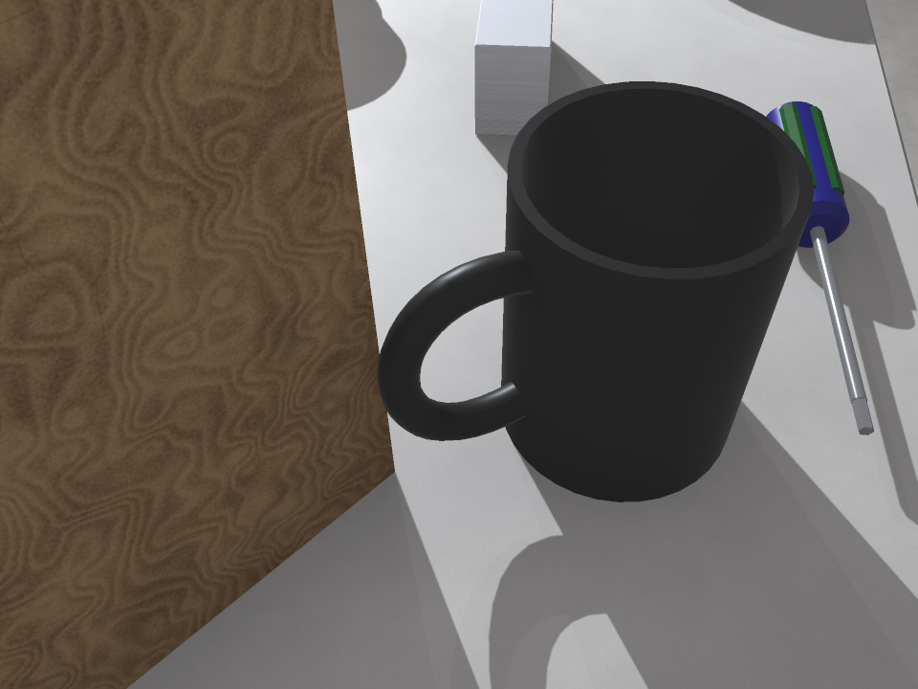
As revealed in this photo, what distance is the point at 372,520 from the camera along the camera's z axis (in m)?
0.247

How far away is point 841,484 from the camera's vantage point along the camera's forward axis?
0.252 meters

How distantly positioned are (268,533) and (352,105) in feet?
0.642

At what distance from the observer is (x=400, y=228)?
1.046 ft

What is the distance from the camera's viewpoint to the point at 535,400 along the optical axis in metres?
0.234

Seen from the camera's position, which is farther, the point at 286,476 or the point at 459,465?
the point at 459,465

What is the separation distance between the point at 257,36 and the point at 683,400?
0.126m

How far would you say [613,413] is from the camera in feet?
0.719

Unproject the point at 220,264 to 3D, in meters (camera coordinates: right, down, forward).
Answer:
(-0.042, -0.014, 0.163)

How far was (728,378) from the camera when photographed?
0.710ft

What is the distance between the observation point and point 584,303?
0.641 ft

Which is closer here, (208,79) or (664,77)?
(208,79)

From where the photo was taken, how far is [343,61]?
1.256 feet

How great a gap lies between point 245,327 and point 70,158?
0.054 metres

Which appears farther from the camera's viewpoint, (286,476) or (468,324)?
(468,324)

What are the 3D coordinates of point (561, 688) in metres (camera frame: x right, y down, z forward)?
(0.024, 0.081, 0.218)

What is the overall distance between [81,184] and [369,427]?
113 millimetres
